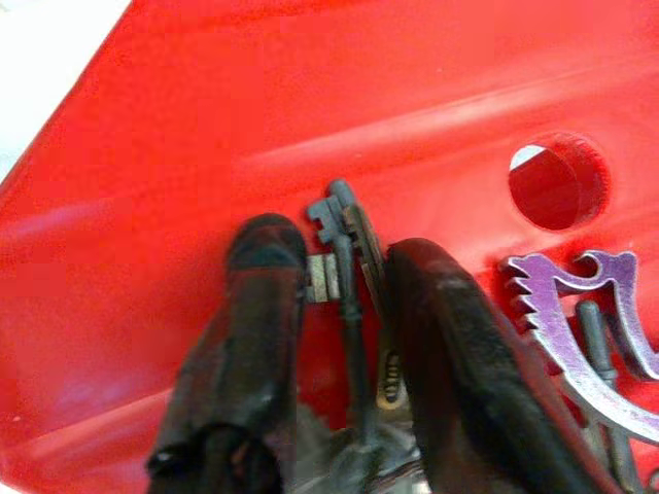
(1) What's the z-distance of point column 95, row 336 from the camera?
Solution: Around 99 millimeters.
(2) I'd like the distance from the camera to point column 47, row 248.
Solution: Around 99 millimeters.
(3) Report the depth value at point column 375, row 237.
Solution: Around 105 millimeters.
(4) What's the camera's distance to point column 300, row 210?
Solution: Around 111 millimeters.
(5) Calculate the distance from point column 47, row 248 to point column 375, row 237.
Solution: Around 79 millimeters.
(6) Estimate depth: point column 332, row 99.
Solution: Around 115 millimeters.
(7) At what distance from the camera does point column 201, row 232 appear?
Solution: Around 107 millimeters.
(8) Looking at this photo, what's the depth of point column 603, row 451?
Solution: Around 95 millimeters.
